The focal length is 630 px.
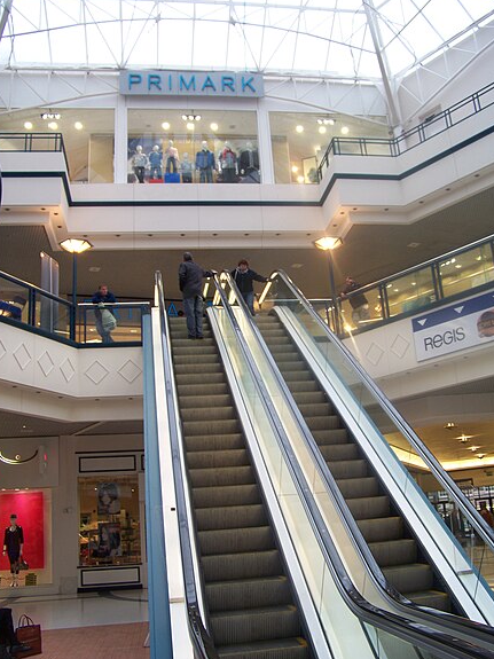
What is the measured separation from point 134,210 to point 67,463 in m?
7.18

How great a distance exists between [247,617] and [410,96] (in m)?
19.9

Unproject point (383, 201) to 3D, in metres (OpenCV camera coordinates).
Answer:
(3.42, -3.22, 15.92)

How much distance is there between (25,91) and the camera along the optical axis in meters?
20.1

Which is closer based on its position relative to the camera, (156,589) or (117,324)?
(156,589)

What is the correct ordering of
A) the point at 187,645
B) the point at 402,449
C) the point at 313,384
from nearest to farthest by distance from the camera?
1. the point at 187,645
2. the point at 402,449
3. the point at 313,384

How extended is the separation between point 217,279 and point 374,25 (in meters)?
12.5

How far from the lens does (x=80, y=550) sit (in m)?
17.0

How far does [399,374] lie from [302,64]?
1493cm

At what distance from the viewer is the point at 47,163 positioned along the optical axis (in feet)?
49.7

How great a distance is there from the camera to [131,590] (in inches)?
657

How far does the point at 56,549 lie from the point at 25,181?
31.3 feet

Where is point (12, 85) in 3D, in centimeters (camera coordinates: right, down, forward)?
(-750, -779, 2016)

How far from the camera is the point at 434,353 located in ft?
36.5

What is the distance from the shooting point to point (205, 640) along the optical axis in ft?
11.0

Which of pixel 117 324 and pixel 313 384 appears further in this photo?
pixel 117 324

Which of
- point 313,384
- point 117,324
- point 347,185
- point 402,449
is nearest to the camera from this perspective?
point 402,449

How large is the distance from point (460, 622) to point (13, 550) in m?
15.7

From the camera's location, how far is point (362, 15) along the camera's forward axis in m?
22.3

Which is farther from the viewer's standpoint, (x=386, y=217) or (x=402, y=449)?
(x=386, y=217)

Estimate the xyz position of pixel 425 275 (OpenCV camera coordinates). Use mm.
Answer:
(3287, -990, 11657)

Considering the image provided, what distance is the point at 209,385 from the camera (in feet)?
29.7

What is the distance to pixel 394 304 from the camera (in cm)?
1220
